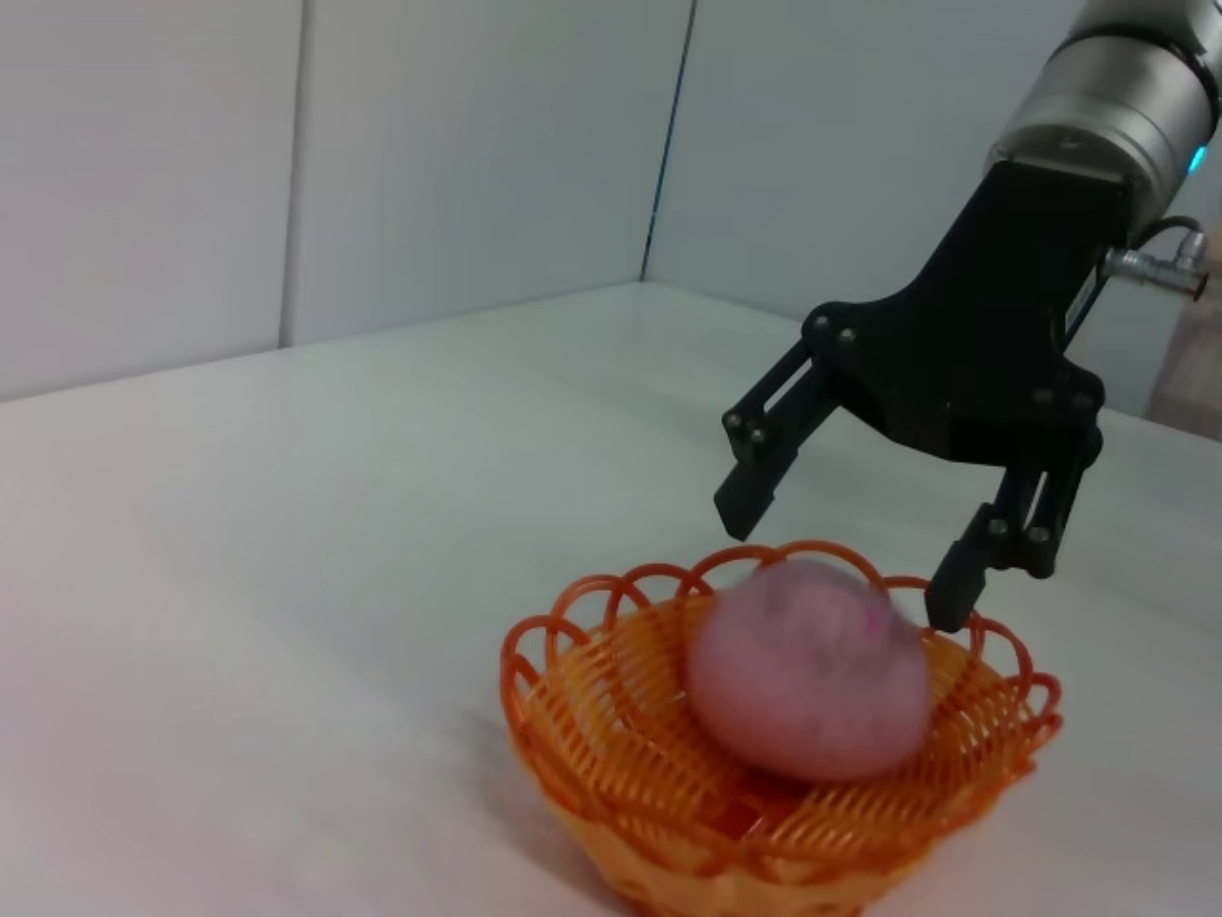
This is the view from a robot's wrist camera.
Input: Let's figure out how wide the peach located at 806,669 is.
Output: 6.0 cm
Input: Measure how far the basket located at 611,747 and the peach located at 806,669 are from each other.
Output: 5.1 cm
